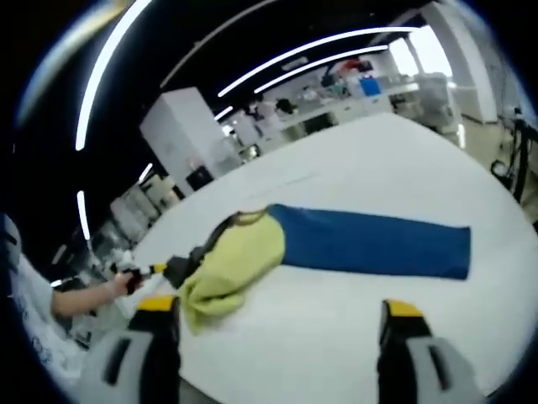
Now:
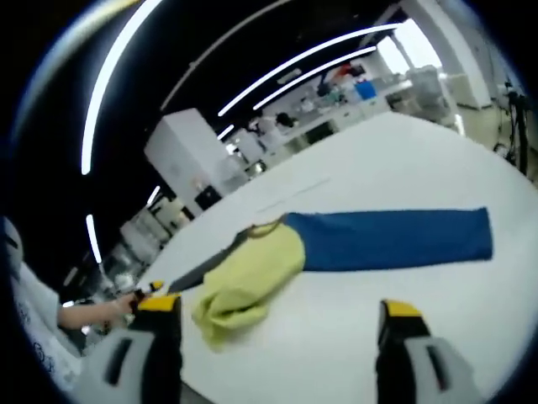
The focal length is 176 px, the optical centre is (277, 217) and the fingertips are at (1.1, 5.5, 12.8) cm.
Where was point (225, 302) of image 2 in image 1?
[207, 288]
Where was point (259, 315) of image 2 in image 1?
[237, 303]
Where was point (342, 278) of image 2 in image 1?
[319, 276]
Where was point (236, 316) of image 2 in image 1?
[216, 303]
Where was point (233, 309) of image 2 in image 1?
[213, 295]
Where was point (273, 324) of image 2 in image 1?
[250, 313]
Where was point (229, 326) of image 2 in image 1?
[208, 312]
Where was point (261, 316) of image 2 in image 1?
[239, 305]
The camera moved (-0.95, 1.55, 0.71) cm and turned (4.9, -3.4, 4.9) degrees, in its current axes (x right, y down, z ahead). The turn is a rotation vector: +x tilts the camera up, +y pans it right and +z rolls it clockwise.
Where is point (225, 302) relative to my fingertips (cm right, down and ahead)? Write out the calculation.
Same point in image 1: (207, 288)
Lens distortion: too large to triangulate
Depth by eye: about 25.8 cm
Right of the camera: about -8.5 cm
Down from the camera: about 13.9 cm
Offset = (right, down, depth) - fingertips = (-8.5, 13.9, 25.8) - (1.1, 5.5, 12.8) = (-9.6, 8.4, 13.0) cm
Between the fingers? no
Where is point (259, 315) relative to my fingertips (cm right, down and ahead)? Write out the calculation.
Same point in image 1: (237, 303)
Lens distortion: too large to triangulate
Depth by eye: about 24.9 cm
Right of the camera: about -2.8 cm
Down from the camera: about 15.4 cm
Offset = (right, down, depth) - fingertips = (-2.8, 15.4, 24.9) - (1.1, 5.5, 12.8) = (-3.9, 9.9, 12.1) cm
Between the fingers? no
